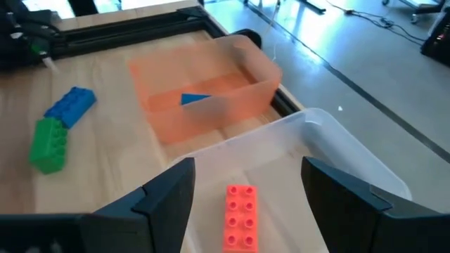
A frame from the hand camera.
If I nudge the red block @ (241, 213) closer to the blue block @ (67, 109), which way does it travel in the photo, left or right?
left

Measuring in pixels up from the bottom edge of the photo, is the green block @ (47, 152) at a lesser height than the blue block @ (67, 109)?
yes

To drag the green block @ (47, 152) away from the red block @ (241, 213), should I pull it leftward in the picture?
yes

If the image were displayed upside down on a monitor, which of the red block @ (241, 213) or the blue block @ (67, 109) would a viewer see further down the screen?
the blue block

